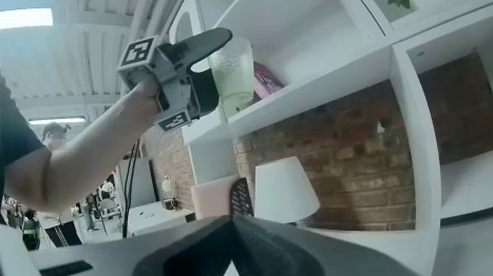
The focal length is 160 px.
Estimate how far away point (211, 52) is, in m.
0.22
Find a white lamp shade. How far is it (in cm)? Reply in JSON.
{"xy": [286, 198], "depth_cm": 41.4}
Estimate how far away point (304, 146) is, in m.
0.59
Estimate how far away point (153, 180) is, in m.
2.52
